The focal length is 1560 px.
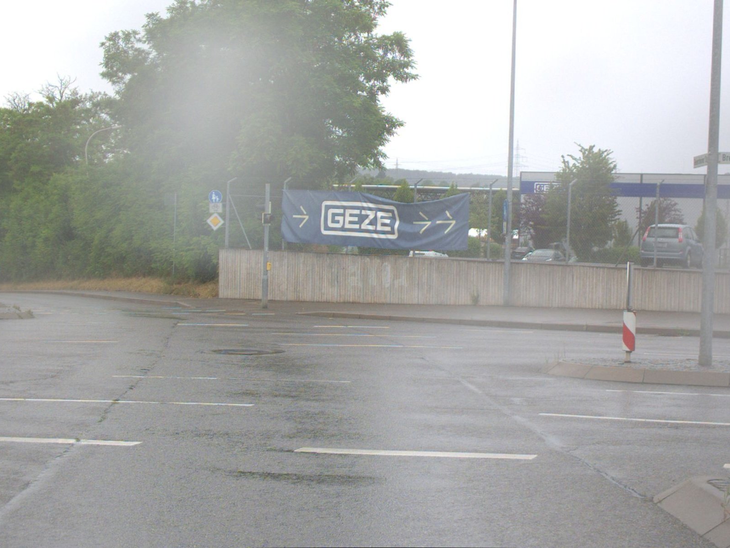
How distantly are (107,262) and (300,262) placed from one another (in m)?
29.1

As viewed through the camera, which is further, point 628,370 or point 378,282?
point 378,282

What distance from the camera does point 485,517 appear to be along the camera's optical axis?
8.97 metres

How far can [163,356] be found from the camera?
22.7 metres

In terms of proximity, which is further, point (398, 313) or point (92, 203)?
point (92, 203)

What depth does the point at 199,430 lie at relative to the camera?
13.3 m

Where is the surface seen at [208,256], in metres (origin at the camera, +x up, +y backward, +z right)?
(0.59, -51.96, -5.20)

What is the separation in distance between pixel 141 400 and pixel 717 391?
6.69m

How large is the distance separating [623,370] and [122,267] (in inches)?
2102

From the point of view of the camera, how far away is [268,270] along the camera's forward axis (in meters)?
46.0

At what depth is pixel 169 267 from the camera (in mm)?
61733

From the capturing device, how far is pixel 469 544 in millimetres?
8278

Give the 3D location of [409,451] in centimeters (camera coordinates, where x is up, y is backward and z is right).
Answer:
(-135, -1197, 34)

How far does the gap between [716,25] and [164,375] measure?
824 cm

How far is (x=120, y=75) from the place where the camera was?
220 ft

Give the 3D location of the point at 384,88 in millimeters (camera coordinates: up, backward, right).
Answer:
(6041, -51395, 634)

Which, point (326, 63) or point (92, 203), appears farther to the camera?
point (92, 203)

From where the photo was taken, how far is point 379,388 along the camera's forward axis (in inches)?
698

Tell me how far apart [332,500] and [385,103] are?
42.6 m

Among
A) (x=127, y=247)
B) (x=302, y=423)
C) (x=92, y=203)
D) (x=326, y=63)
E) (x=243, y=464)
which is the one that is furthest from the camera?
(x=92, y=203)

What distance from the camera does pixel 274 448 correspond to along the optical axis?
1200 cm

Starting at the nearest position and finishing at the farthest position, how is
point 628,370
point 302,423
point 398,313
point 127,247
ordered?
point 302,423, point 628,370, point 398,313, point 127,247

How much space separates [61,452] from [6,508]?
8.46 feet
